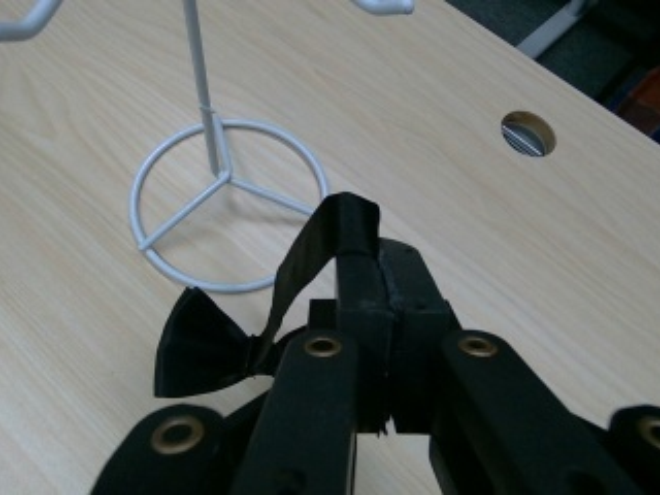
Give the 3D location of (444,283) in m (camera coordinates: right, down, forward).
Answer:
(0.079, 0.025, 0.311)

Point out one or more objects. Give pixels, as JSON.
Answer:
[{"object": "black bow tie", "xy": [207, 345]}]

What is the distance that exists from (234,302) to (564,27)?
1549mm

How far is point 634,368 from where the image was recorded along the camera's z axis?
0.302m

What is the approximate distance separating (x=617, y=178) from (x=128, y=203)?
38.6 cm

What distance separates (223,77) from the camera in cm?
36.5

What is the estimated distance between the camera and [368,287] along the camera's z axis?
8.7cm

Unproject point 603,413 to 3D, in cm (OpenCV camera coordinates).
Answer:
(17.6, 10.7, 28.5)

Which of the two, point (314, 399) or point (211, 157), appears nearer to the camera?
point (314, 399)

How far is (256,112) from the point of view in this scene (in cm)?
35.4

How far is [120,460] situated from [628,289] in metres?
0.368

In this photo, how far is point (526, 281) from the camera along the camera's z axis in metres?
0.320

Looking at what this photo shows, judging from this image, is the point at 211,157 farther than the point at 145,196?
No

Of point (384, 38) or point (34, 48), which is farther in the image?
point (384, 38)

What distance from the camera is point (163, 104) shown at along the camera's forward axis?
34.6 centimetres

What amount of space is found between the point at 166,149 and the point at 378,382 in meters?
0.293

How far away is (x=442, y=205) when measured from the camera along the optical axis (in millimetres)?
339

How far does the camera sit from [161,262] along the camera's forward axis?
28.6cm
